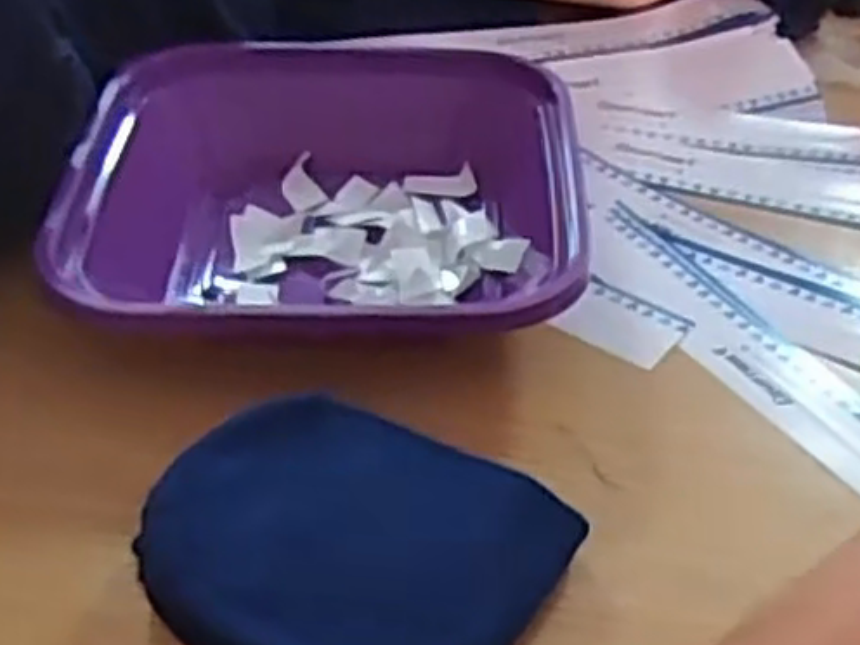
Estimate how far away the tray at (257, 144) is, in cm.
45.3
